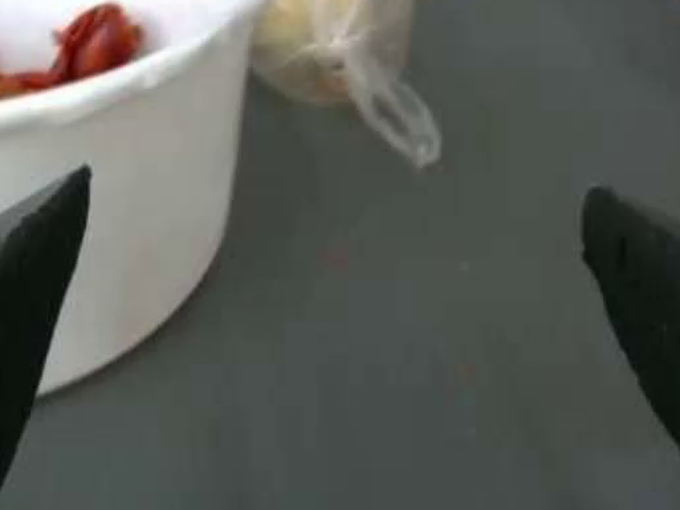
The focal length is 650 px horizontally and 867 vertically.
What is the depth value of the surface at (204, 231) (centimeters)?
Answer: 24.5 centimeters
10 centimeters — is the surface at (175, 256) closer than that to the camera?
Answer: no
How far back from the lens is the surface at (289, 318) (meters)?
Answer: 0.253 meters
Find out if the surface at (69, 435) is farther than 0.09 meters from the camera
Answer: yes
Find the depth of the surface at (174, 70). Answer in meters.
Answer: 0.187 meters
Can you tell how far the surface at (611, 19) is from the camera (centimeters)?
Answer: 48.6 centimeters
